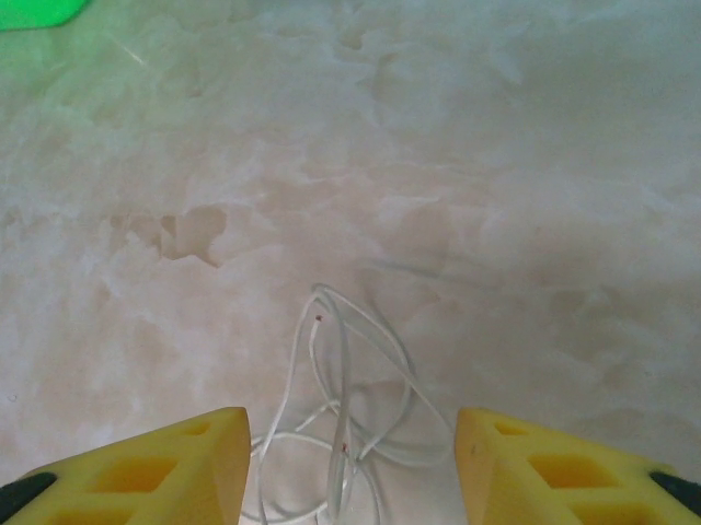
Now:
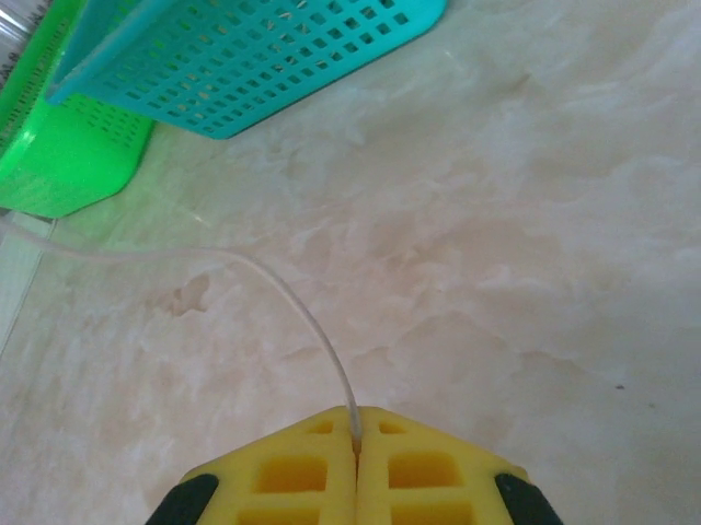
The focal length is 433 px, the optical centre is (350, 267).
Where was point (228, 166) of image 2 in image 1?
[261, 44]
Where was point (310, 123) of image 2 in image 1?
[419, 16]
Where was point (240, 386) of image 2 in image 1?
[279, 402]
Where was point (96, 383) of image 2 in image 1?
[31, 314]
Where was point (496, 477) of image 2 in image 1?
on the gripper
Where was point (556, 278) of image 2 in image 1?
out of view
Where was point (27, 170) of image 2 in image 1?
out of view
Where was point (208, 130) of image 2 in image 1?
out of view
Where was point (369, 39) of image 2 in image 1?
out of view
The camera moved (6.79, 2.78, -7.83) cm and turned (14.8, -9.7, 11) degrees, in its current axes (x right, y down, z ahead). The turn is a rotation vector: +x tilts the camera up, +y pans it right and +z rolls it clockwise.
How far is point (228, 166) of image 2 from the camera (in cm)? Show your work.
Match in image 1: (261, 44)
Lens distortion: small
Corrected for the turn = (261, 44) rotated by (-14.8, 9.7, -11) degrees = (314, 186)
Disparity in x = 314 - 228 = 86 px
Pixels from centre = 314 - 350 = -36 px
Depth = (focal length × move right - pixels from centre × move ahead) / disparity = (433 × 6.79 - (-36) × (-7.83)) / 86 = (2940.07 - 281.88) / 86 = 2658.19 / 86 = 30.9 cm
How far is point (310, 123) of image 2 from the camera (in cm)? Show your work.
Match in image 1: (419, 16)
Lens distortion: small
Corrected for the turn = (419, 16) rotated by (-14.8, 9.7, -11) degrees = (449, 129)
Disparity in x = 449 - 310 = 139 px
Pixels from centre = 449 - 350 = 99 px
Depth = (focal length × move right - pixels from centre × move ahead) / disparity = (433 × 6.79 - 99 × (-7.83)) / 139 = (2940.07 - (-775.17)) / 139 = 3715.24 / 139 = 26.7 cm
